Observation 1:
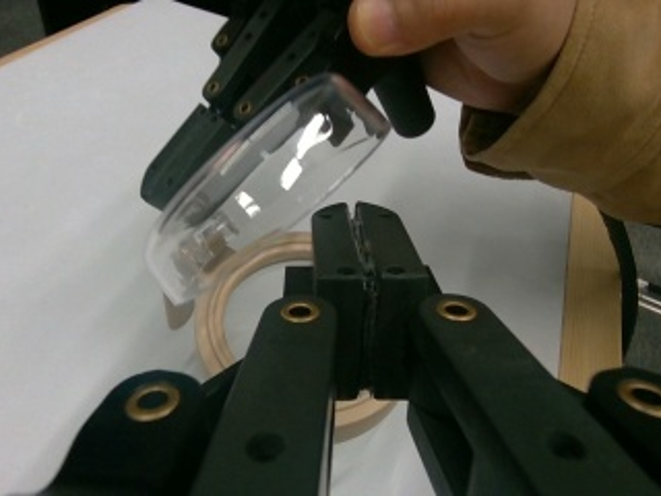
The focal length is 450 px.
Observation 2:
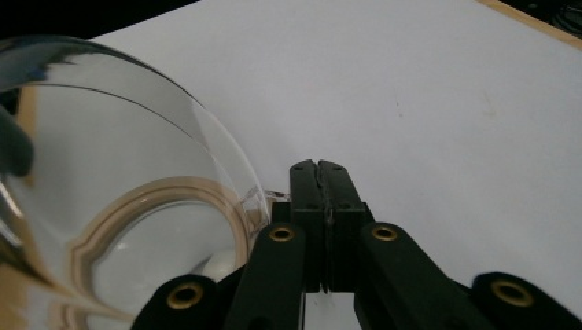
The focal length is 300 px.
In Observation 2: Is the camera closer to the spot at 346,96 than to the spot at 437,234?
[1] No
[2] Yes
[1]
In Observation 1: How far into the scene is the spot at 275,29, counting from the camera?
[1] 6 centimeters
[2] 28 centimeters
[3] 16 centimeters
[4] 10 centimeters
[3]
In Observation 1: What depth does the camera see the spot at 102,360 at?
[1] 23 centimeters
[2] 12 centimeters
[1]
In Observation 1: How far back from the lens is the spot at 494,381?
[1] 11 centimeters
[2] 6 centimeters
[2]
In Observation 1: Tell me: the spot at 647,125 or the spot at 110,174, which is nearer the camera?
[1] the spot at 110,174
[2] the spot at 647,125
[2]
